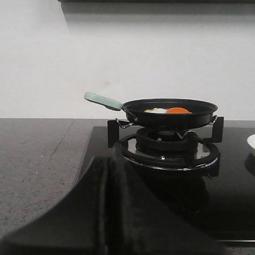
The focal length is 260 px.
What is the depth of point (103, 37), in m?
0.699
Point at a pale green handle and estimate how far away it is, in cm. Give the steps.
Position in the image: (102, 100)
Edge pixels: (84, 95), (122, 108)
Size in the image = √((122 - 84)² + (108 - 95)²) = 40 px
Real size ≈ 6.2 cm
Distance from the camera = focal length × real size / size in the image = 260 × 6.2 / 40 = 40.3 cm
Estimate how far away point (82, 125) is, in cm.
68.8
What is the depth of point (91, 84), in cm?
73.2
